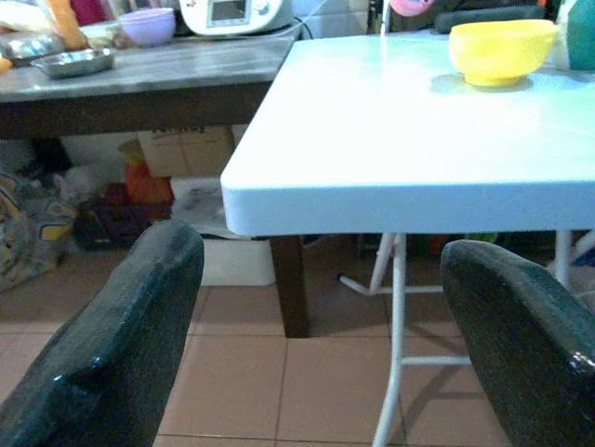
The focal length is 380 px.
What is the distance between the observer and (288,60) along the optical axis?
66.7 centimetres

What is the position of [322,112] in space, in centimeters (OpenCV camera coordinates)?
(2.1, -11.4, 38.7)

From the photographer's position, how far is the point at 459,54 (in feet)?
1.339

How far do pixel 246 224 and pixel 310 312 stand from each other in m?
0.878

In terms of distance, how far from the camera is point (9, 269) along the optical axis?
1.290 meters

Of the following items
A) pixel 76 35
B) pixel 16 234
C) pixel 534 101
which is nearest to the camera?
pixel 534 101

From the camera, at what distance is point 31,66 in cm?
88.9

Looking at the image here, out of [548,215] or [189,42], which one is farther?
[189,42]

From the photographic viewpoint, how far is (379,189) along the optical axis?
10.04 inches

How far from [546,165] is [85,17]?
136.1 cm

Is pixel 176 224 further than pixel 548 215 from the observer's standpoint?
No

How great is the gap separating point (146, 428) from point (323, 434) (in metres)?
0.874

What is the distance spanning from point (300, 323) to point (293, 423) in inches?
9.55

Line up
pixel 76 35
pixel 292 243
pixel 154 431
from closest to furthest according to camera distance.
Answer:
pixel 154 431, pixel 292 243, pixel 76 35

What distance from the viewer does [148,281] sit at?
2.74 inches

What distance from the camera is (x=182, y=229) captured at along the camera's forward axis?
0.092 m

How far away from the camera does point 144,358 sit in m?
0.065

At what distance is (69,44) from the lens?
100.0cm

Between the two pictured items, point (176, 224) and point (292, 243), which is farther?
point (292, 243)

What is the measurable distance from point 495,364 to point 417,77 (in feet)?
1.502

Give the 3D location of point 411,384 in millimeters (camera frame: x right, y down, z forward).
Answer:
(263, 383, 900)

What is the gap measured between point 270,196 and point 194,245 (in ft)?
0.563

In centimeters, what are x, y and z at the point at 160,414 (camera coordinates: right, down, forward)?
(-2.9, 3.9, 7.7)
